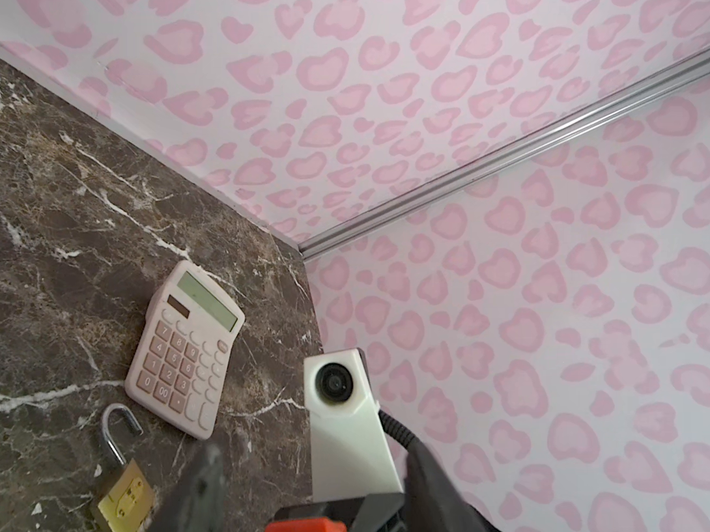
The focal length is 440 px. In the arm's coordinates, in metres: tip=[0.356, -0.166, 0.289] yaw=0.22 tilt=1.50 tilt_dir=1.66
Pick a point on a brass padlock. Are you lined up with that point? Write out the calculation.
Brass padlock: at (126, 503)
Going straight down, the gripper lands: left of the picture
Offset right in the picture ≈ 0.165 m
Offset up in the picture ≈ 0.117 m
Picture right, in the arm's axes = (cos(yaw), sin(yaw)) = (cos(0.22), sin(0.22)) = (0.976, 0.218)
Picture up, in the arm's axes = (-sin(yaw), cos(yaw)) = (-0.218, 0.976)
Move = offset right × picture right + offset up × picture up = 0.165 × (0.976, 0.218) + 0.117 × (-0.218, 0.976) = (0.136, 0.150) m
New position = tip + move = (0.356, -0.166) + (0.136, 0.150) = (0.492, -0.016) m
Length of the move = √(0.136² + 0.150²) = 0.202 m
Lined up (within 0.02 m)? 0.202 ≥ 0.02, so no
